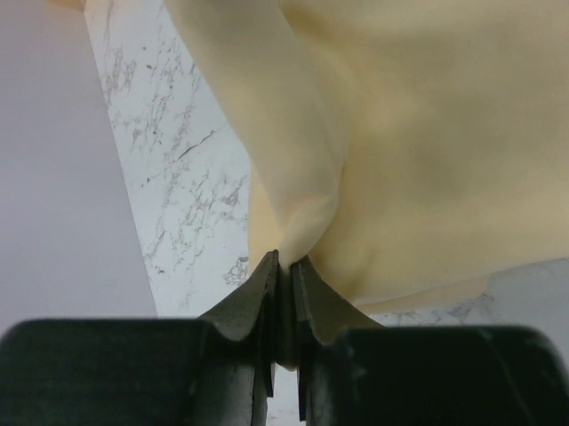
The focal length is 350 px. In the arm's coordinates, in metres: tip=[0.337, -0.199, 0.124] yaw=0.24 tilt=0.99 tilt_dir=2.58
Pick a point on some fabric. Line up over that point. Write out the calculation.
Fabric: at (402, 124)
Where the gripper would land: (334, 241)
Error right in the picture: about 0.011 m
Error up in the picture: about 0.056 m
Picture right, in the arm's axes = (cos(yaw), sin(yaw)) = (cos(0.24), sin(0.24)) = (0.971, 0.238)
Picture up, in the arm's axes = (-sin(yaw), cos(yaw)) = (-0.238, 0.971)
Move = error right * picture right + error up * picture up = 0.011 * (0.971, 0.238) + 0.056 * (-0.238, 0.971) = (-0.003, 0.057) m
Target = tip + move = (0.337, -0.199) + (-0.003, 0.057) = (0.334, -0.142) m
Distance to move = sqrt((-0.003)^2 + 0.057^2) = 0.057 m
Lined up already (within 0.02 m)? 0.057 >= 0.02, so no
